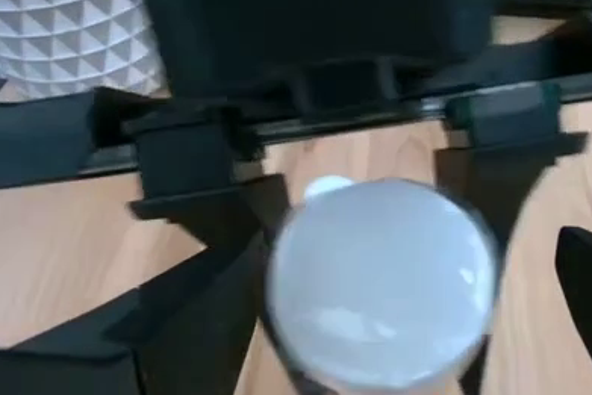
The distance from the camera to the round white cap located at (382, 280) is 10 cm.
